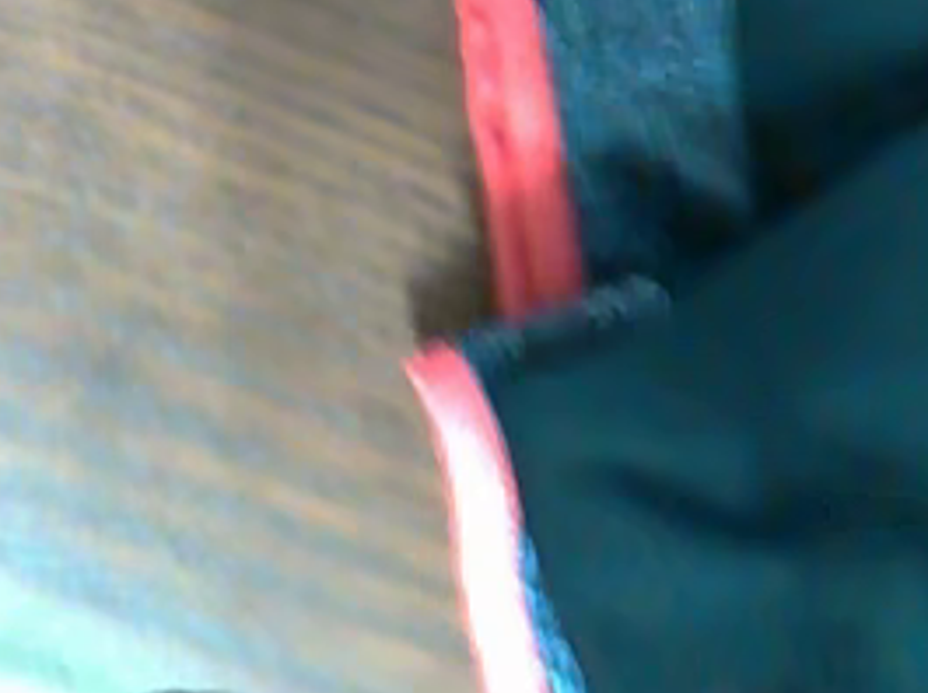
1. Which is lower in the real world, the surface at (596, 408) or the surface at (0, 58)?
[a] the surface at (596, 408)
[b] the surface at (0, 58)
[b] the surface at (0, 58)
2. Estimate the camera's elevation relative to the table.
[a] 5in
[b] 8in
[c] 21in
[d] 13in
[b] 8in
